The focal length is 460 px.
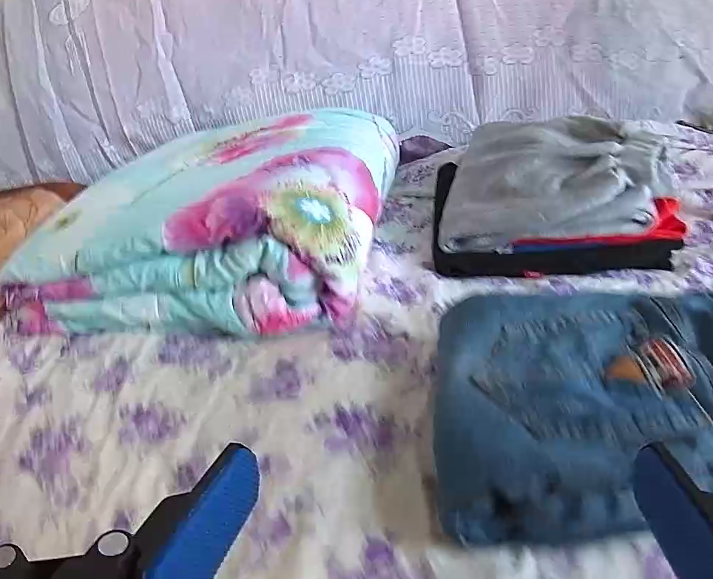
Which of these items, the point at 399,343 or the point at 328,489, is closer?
the point at 328,489

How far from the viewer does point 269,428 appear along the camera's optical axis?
0.295 metres

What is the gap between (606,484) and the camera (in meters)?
0.186

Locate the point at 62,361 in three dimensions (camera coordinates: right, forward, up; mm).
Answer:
(-309, 397, -66)

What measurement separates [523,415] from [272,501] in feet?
0.501

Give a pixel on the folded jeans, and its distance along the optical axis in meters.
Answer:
(612, 412), 0.219 meters

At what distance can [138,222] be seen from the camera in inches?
16.45

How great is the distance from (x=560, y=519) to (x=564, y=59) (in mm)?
657

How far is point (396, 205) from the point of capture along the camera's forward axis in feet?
2.034

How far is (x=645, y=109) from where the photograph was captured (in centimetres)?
57.8

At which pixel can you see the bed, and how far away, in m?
[316,575], 0.201 m

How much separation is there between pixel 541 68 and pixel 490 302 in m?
0.492

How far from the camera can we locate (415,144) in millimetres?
719

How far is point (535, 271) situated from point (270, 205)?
0.907 feet

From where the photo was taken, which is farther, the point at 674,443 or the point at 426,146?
the point at 426,146

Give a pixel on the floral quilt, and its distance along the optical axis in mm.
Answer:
(205, 228), 382 mm

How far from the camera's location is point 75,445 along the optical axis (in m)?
0.298

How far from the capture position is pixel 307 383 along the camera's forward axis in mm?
329

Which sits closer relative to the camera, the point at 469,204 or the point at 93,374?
the point at 93,374

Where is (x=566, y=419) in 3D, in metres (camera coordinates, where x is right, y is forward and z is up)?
(0.113, 0.222, -0.071)
